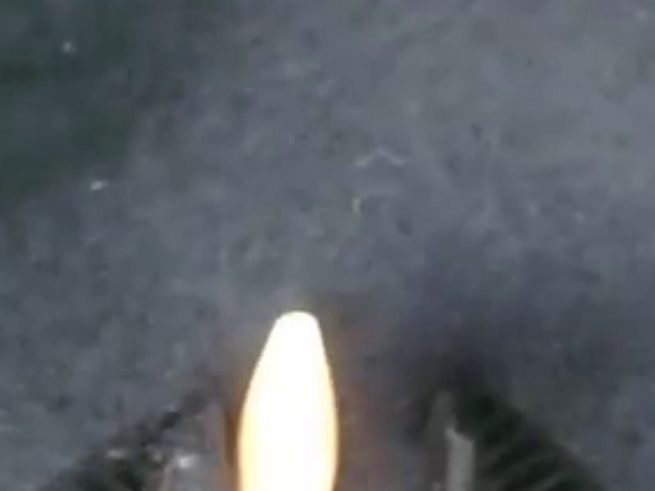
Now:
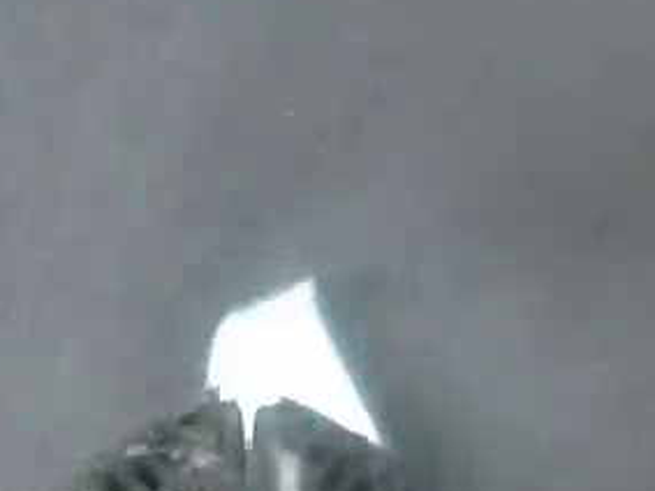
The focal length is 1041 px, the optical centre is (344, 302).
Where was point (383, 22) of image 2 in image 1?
out of view
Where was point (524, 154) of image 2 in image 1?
out of view
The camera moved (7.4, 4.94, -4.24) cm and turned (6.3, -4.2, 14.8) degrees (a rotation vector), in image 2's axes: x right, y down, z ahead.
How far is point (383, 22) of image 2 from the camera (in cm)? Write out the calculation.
Same point in image 1: out of view, so can't triangulate
Depth by eye ≈ 15.1 cm
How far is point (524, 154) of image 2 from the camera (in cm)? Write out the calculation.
Same point in image 1: out of view, so can't triangulate
Depth by eye ≈ 15.8 cm
